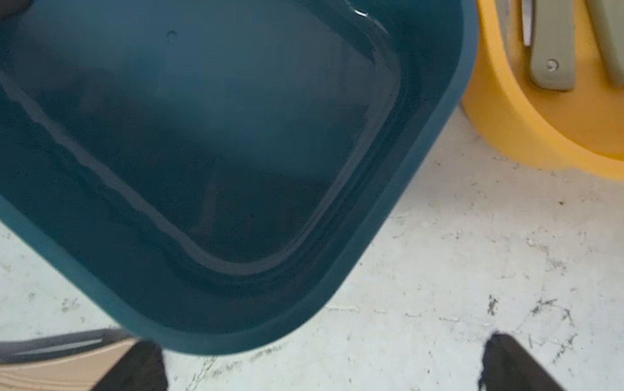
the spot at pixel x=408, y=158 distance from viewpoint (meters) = 0.145
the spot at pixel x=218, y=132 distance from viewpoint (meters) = 0.210
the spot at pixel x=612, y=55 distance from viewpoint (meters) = 0.208
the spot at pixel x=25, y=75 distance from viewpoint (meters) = 0.207
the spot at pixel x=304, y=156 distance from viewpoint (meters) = 0.210
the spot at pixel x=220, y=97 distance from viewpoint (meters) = 0.211
